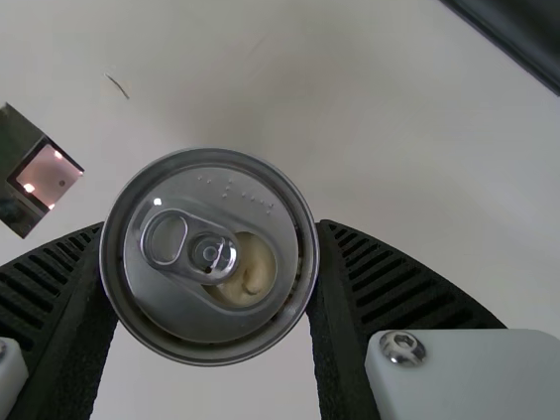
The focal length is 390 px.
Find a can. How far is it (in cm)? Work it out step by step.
Position in the image: (210, 251)
Edges: (100, 257), (318, 257)
Size in the image = 318 − 100 = 218 px
True size ≈ 5.4 cm
Distance = focal length × true size ÷ size in the image = 390 × 5.4 ÷ 218 = 9.7 cm
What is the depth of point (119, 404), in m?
0.238
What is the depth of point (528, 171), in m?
0.265
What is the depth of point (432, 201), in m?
0.259
